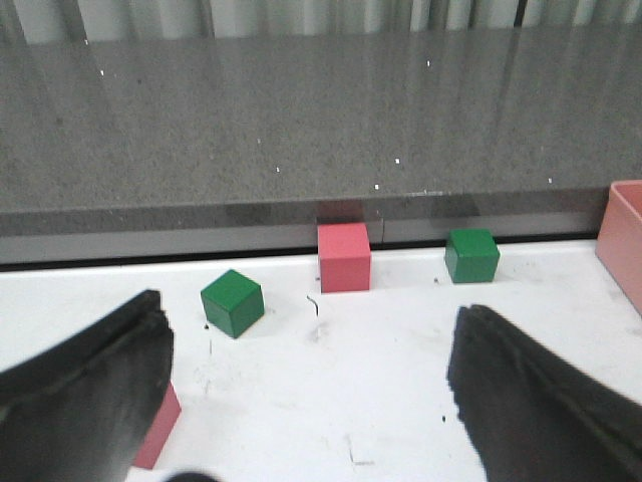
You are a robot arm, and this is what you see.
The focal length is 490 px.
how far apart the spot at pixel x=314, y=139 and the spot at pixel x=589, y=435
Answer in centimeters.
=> 65.0 cm
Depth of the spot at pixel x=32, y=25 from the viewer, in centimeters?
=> 105.0 cm
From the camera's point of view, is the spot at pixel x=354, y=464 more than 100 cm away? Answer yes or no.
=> no
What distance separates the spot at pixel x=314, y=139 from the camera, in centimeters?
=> 69.9 cm
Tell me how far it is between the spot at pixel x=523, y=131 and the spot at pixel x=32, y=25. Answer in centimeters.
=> 100.4 cm
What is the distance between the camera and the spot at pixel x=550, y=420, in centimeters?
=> 7.5 cm
